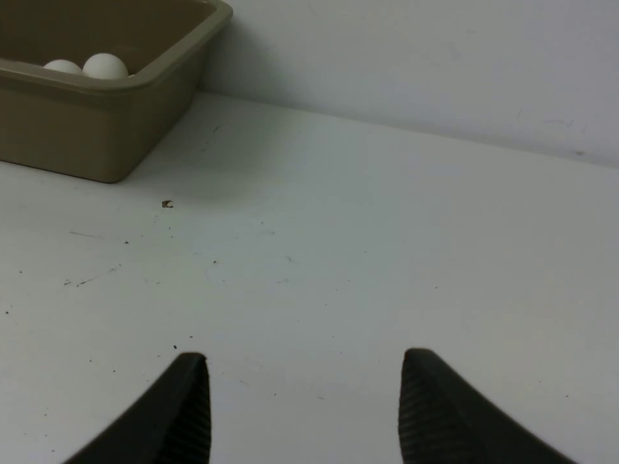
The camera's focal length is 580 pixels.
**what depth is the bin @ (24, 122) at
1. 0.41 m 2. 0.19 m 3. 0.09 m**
1

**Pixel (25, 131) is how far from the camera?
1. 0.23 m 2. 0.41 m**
2

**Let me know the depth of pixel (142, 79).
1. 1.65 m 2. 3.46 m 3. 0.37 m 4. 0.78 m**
3

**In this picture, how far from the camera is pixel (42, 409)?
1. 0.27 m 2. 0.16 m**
1

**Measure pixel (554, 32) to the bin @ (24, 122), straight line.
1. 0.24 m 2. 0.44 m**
2

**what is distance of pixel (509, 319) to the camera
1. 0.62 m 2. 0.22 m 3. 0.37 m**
3

